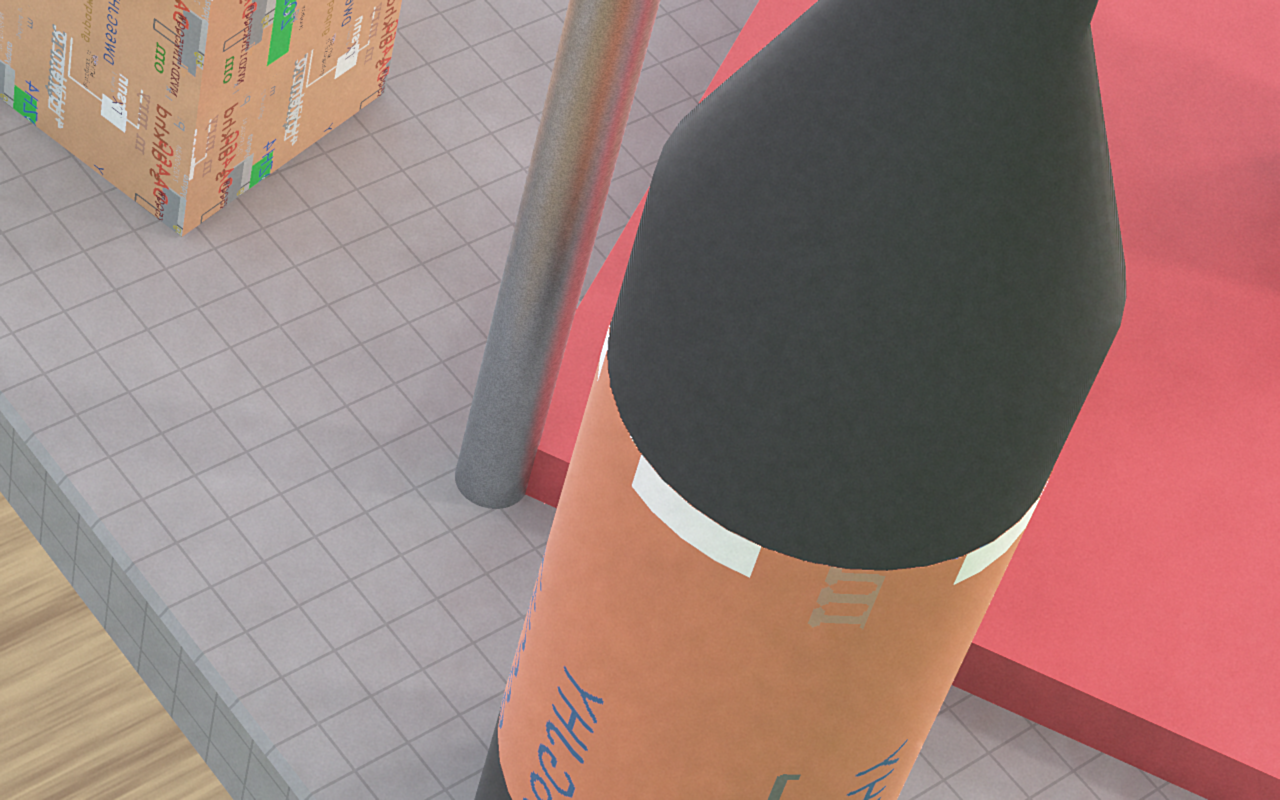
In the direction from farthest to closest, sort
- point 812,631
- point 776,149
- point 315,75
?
point 315,75 → point 812,631 → point 776,149

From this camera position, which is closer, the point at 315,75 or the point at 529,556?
the point at 529,556

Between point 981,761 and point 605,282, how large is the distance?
13.6cm

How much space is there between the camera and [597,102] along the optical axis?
58.3 centimetres

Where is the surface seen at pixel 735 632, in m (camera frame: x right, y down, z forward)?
(0.015, 0.037, 0.506)

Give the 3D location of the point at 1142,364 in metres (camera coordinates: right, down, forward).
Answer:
(0.115, -0.008, 0.719)

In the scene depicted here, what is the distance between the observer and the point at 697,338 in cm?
47.1

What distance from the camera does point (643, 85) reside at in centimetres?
76.9

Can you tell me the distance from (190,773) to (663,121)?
77.6 centimetres

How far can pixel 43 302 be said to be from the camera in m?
0.69

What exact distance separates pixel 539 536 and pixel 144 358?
0.10 m

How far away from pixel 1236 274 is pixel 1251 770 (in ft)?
0.46

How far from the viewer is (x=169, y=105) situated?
2.238 feet

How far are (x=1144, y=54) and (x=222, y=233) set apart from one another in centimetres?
23.9

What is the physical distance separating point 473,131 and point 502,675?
15.6cm

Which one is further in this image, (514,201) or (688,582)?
(514,201)

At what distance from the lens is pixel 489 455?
0.66 m

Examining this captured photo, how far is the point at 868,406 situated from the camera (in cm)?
46.2

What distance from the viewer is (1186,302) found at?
73.5cm

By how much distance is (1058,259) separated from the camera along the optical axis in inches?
18.09

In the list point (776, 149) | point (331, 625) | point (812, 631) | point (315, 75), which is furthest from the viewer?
point (315, 75)

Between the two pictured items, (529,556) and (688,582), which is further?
(529,556)

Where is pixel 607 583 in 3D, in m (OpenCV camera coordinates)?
(-0.005, 0.030, 0.521)
